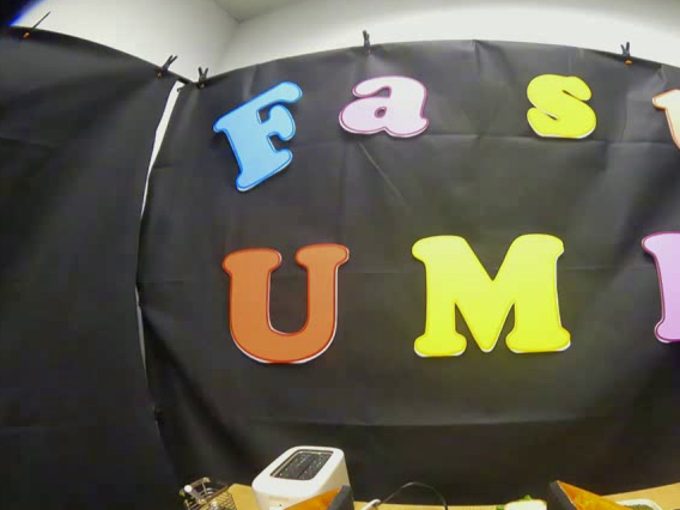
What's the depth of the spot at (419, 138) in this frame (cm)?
88.4 cm
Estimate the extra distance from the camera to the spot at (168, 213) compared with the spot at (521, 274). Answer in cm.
23.6 cm
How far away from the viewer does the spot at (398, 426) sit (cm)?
73.9 cm
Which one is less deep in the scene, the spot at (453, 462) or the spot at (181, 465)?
The spot at (453, 462)
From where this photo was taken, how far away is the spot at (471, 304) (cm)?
77.3 cm
